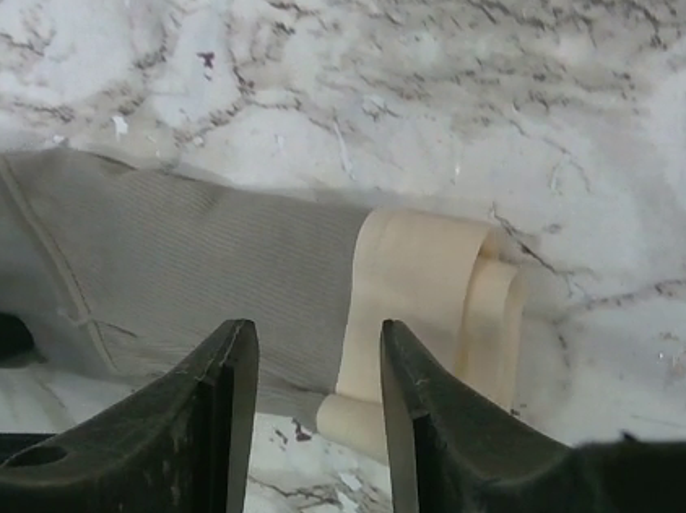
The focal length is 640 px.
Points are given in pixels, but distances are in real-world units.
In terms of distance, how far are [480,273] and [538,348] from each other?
40 millimetres

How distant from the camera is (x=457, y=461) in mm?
68

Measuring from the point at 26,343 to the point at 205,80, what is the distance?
14.6 cm

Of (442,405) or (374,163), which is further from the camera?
(374,163)

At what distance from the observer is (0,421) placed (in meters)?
0.312

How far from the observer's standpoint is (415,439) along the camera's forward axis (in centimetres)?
7.9

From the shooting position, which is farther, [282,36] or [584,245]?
[282,36]

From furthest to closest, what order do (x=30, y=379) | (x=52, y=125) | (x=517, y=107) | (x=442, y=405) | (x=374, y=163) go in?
(x=30, y=379)
(x=52, y=125)
(x=374, y=163)
(x=517, y=107)
(x=442, y=405)

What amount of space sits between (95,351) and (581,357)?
177 mm

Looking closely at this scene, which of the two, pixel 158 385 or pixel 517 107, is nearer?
pixel 158 385

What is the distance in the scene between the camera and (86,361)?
25.7cm

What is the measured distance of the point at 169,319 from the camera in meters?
0.221

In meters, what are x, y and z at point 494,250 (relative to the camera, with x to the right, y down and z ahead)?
(0.044, -0.002, 0.185)

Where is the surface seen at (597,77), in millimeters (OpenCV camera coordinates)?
(68, -48, 169)

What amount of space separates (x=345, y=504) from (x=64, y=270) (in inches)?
5.36

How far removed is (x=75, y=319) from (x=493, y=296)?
16.0cm

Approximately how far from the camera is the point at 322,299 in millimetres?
195

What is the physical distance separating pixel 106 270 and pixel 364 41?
0.397 ft

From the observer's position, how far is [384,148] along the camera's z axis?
198mm

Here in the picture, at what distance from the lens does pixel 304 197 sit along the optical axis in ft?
0.699

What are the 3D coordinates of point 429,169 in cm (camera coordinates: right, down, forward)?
(2.6, -2.6, 19.4)

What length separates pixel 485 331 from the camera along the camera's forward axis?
172 mm

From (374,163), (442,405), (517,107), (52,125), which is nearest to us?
(442,405)
